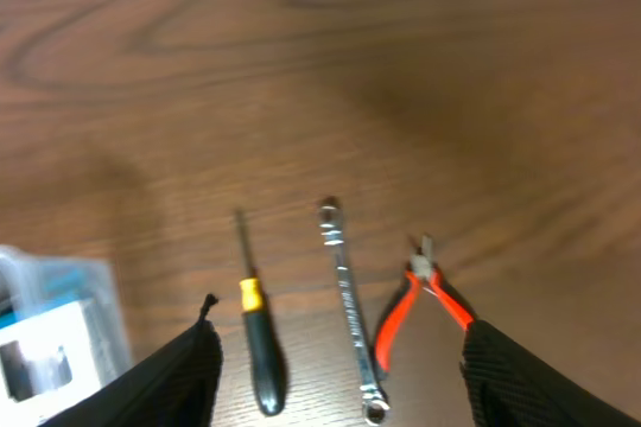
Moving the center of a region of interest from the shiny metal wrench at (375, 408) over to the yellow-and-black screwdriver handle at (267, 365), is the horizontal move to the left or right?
left
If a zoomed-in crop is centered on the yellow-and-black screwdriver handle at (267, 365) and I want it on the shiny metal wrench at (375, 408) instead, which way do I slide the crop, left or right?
right
